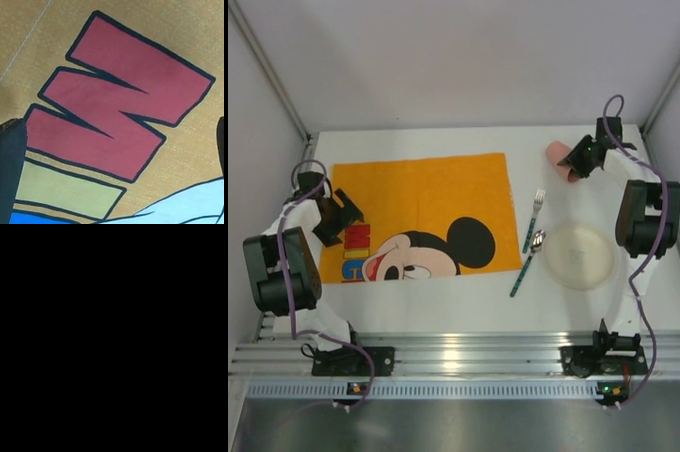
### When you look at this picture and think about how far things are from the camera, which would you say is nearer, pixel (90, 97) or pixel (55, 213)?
Should be pixel (90, 97).

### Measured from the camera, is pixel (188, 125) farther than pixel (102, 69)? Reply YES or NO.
YES

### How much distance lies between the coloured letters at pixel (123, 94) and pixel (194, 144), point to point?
Estimated: 5.8 centimetres.

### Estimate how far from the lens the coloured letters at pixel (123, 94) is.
Around 16.6 centimetres.

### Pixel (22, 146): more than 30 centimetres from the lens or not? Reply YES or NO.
NO

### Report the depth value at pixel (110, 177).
That's 19.6 centimetres.

